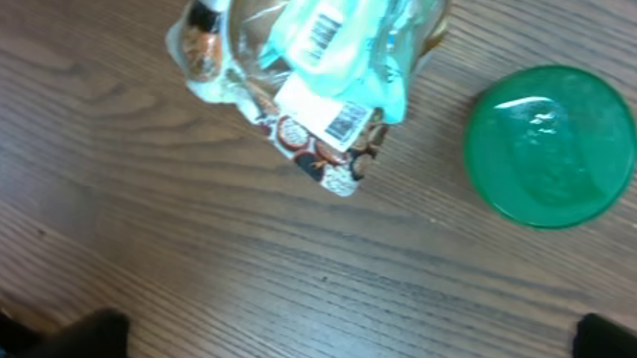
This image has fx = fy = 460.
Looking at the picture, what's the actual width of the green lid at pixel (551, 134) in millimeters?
Roughly 63 mm.
